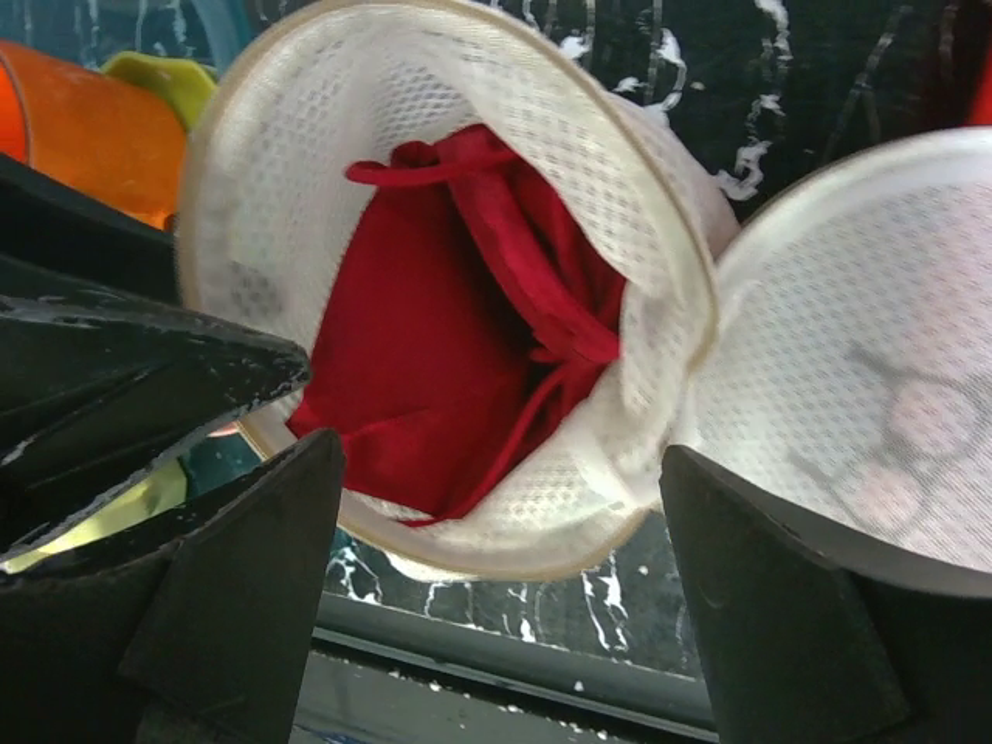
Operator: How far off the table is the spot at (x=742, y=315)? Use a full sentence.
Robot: Measured up from the table, the spot at (x=742, y=315) is at 5.9 cm.
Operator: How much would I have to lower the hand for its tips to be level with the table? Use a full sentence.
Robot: The fingertips are 14.0 cm off the table.
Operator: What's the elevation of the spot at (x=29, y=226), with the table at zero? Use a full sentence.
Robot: The spot at (x=29, y=226) is 18.1 cm above the table.
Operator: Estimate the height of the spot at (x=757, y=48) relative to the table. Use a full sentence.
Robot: The spot at (x=757, y=48) is 0.0 cm above the table.
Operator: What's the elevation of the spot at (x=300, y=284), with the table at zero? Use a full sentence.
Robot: The spot at (x=300, y=284) is 12.5 cm above the table.
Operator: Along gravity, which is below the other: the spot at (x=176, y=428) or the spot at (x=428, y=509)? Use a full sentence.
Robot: Of the spot at (x=176, y=428) and the spot at (x=428, y=509), the spot at (x=428, y=509) is lower.
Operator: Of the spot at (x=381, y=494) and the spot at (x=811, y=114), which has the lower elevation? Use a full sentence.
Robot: The one that's lower is the spot at (x=811, y=114).
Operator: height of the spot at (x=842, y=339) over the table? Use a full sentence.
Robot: The spot at (x=842, y=339) is 7.3 cm above the table.
